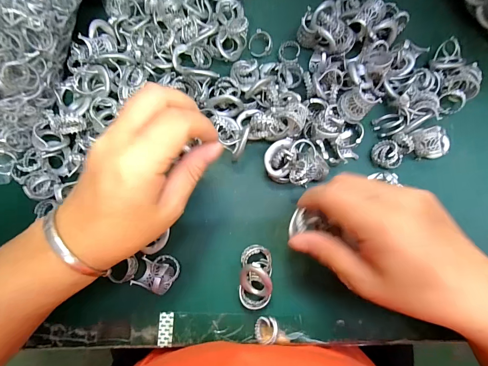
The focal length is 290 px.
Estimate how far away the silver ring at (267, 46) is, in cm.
29.8
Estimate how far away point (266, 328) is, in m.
0.24
